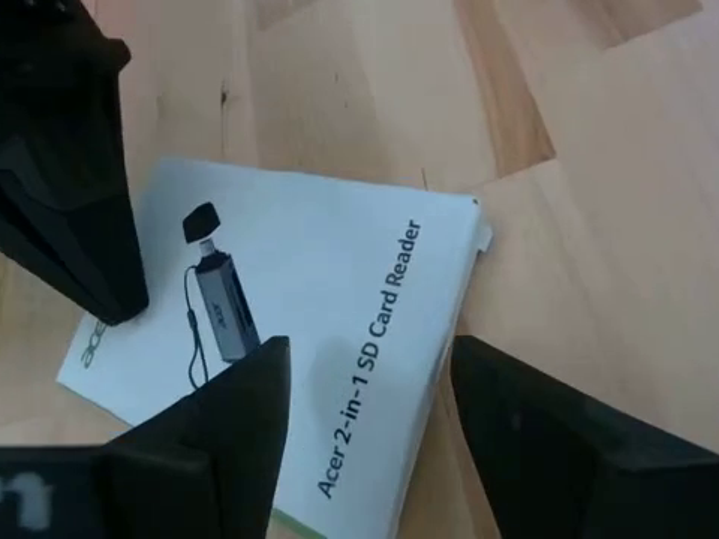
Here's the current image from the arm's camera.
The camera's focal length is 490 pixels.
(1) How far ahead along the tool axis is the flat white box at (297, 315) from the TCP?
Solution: ~0.7 inches
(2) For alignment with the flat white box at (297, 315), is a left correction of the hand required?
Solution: yep
